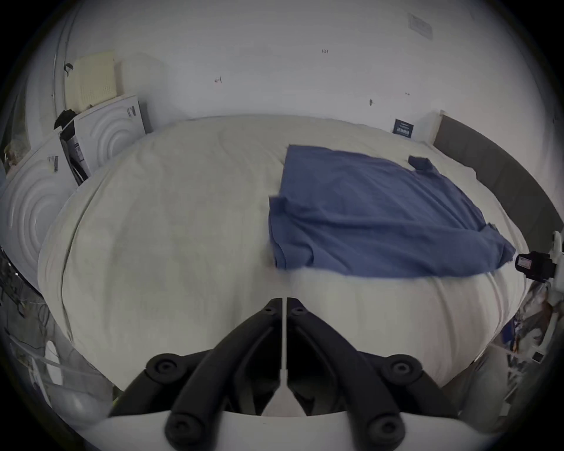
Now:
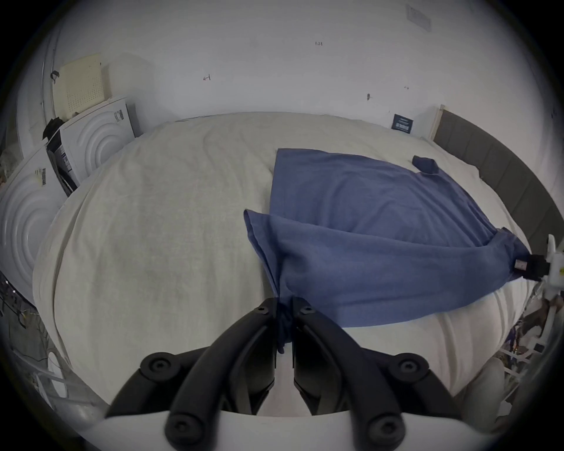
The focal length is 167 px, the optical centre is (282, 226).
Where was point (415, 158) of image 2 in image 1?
[411, 157]
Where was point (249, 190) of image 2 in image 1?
[263, 178]
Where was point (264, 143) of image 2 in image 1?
[274, 141]
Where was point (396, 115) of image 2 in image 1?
[397, 120]
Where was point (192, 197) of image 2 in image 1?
[212, 182]
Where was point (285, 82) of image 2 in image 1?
[292, 87]
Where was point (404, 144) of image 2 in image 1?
[403, 146]
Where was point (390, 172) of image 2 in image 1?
[387, 168]
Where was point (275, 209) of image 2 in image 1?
[286, 192]
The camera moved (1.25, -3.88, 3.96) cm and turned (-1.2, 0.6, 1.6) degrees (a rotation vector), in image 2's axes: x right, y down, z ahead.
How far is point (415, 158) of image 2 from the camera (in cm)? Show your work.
Same point in image 1: (411, 157)
Lens distortion: too large to triangulate
Estimated depth: about 38.1 cm
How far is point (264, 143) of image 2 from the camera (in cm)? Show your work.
Same point in image 1: (274, 141)
Lens distortion: too large to triangulate
Estimated depth: about 41.2 cm
